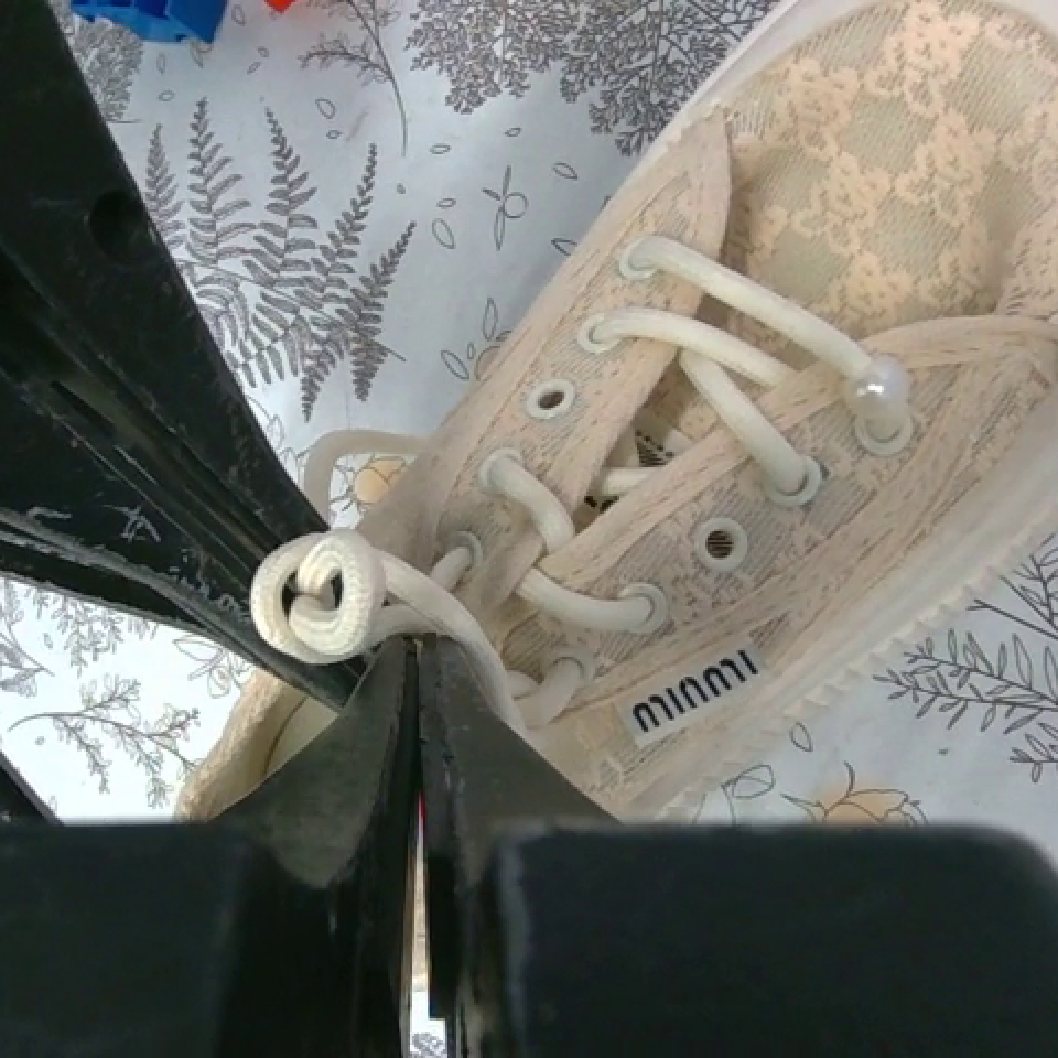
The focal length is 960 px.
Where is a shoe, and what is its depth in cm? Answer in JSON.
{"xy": [913, 408], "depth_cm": 14.9}
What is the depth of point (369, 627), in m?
0.124
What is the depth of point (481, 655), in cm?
14.3
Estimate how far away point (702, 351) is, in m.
0.157
